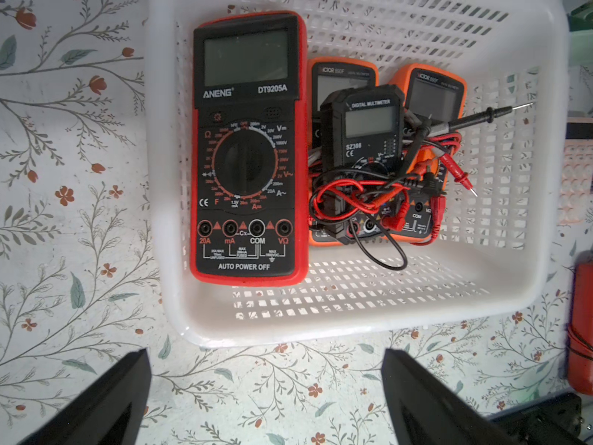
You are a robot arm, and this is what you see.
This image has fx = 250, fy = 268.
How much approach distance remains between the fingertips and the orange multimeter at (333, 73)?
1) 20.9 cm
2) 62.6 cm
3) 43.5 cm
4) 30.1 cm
1)
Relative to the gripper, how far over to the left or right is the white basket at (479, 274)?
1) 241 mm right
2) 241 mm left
1)
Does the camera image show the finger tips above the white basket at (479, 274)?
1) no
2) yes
1)
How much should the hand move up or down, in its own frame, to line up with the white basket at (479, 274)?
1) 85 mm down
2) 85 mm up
1)
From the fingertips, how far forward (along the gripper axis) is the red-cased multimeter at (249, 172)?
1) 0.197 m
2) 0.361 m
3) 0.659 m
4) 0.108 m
4)
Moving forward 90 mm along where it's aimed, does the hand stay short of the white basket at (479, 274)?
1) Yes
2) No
1)
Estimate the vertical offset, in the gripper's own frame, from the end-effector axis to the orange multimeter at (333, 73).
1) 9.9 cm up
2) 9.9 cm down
1)
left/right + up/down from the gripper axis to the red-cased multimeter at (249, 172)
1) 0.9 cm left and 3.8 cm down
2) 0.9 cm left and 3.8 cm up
2)
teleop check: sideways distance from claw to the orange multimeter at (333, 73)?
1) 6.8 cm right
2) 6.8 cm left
1)
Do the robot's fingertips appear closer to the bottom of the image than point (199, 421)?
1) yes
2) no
2)
